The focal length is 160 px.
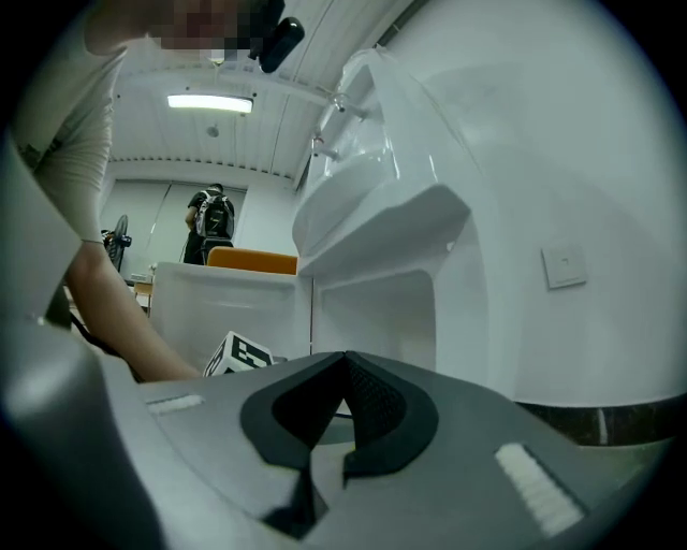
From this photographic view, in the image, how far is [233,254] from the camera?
1.660 feet

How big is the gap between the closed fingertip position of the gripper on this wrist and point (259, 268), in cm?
54.1

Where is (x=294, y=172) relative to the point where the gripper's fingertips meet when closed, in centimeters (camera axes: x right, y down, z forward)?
(-99.3, -194.6, 264.4)

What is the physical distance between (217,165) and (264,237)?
179.1 cm

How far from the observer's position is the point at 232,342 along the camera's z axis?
139mm

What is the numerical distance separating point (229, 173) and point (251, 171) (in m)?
0.429

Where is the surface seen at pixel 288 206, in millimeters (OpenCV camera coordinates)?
(-1091, -1204, 2805)

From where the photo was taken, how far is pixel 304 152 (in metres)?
2.300

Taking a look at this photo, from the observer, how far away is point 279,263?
1.909ft

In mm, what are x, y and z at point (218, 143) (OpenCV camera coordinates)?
(-2098, -2094, 1824)

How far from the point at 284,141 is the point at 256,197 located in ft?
3.583

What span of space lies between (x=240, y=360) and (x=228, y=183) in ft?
11.579

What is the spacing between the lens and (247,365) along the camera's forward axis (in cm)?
12.3

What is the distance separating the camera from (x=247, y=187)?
2.599 m

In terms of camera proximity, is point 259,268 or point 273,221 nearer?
point 259,268

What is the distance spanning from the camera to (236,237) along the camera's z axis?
7.552 feet

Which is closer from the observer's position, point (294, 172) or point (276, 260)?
point (276, 260)

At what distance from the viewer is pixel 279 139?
6.560 feet

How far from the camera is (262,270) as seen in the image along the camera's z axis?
0.551 meters

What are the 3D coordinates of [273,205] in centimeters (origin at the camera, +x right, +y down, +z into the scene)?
(-133.7, -119.6, 268.5)

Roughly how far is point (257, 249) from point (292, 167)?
1643 mm

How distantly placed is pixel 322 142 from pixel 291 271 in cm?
44.5
